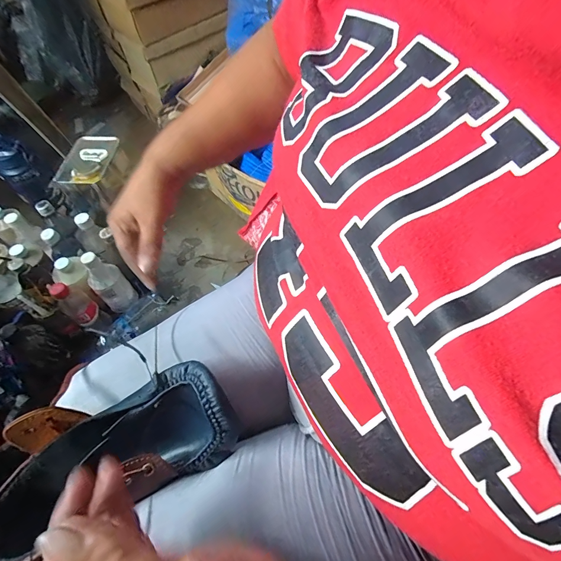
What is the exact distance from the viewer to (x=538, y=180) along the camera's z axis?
0.119 meters

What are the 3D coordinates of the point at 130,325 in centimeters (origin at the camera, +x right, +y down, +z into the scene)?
(-33.0, 10.0, 76.0)

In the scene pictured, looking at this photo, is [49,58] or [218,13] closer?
[218,13]

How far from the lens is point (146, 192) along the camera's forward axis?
0.364 metres

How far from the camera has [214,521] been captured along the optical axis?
0.786ft

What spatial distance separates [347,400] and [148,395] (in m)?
0.171

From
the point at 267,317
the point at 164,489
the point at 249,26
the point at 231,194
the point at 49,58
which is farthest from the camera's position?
the point at 49,58

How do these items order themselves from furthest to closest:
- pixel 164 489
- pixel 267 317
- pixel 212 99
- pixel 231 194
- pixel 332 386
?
pixel 231 194 > pixel 212 99 > pixel 164 489 > pixel 267 317 > pixel 332 386

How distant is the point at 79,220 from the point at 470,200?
2.623 ft

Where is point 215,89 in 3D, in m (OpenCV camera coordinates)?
(-0.066, -0.194, 0.350)

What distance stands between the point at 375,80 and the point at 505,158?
0.070 metres

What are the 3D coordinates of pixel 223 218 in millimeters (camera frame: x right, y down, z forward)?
(-161, -174, 973)

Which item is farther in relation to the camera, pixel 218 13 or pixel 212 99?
pixel 218 13

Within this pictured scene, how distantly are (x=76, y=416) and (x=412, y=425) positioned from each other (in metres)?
0.248

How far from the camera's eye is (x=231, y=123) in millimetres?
369

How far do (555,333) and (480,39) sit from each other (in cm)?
10.7

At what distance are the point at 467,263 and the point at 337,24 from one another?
14.7cm

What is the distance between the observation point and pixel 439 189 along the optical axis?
136mm

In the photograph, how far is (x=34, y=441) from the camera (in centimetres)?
26.4

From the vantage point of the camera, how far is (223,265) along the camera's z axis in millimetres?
894

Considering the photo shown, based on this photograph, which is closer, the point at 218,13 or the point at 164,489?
the point at 164,489

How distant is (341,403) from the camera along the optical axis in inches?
7.61

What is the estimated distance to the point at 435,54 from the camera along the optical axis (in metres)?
0.145
